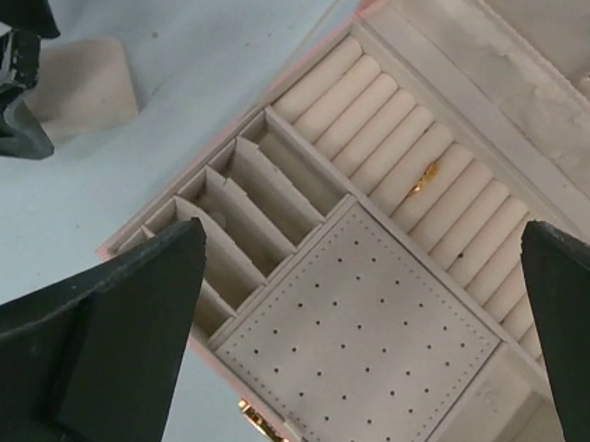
how much left or right till im lined up with the gold clasp @ (249, 411)
Give it in mm.
left: 54
